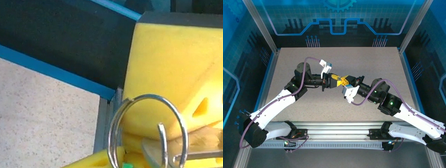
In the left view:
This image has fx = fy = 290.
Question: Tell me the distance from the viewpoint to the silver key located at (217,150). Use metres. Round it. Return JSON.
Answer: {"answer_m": 0.07}

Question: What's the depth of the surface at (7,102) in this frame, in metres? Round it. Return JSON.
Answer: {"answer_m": 0.60}

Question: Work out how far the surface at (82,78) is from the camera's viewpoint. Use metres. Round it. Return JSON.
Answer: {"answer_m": 0.78}

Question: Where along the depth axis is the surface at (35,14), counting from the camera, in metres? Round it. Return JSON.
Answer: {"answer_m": 0.70}

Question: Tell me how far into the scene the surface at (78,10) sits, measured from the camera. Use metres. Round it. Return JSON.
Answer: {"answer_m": 0.68}

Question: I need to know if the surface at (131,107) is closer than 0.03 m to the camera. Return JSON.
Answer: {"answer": false}

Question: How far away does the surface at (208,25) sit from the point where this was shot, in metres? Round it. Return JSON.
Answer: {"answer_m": 0.08}

